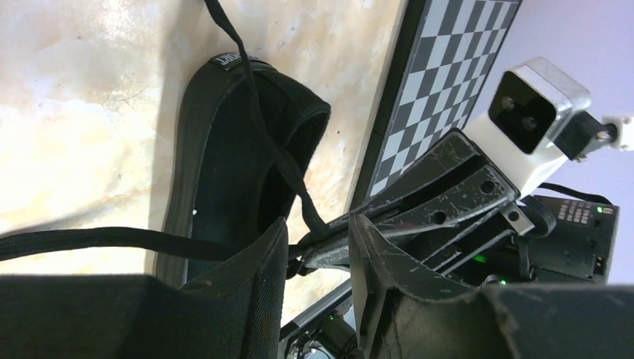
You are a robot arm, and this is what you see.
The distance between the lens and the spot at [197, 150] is 17.8 centimetres.
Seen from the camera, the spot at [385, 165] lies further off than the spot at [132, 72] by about 25.6 centimetres.
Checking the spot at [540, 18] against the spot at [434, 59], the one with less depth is the spot at [434, 59].
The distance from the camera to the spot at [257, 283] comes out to 7.8 centimetres.
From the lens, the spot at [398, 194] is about 19.8 centimetres away.
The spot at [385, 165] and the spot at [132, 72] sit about 31.1 centimetres from each other.
